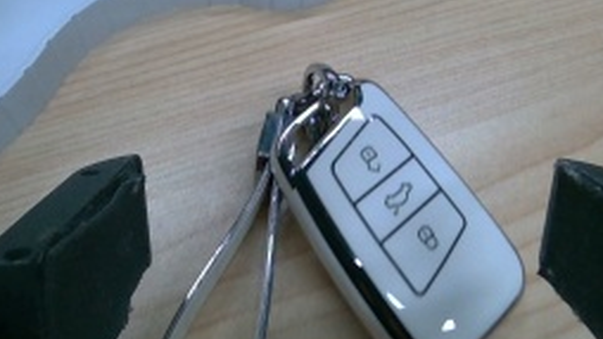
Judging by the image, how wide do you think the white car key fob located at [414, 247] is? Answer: Roughly 1.5 in.
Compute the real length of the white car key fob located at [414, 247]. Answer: 2.6 in, roughly.
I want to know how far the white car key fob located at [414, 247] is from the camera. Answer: Maybe 4.5 in.
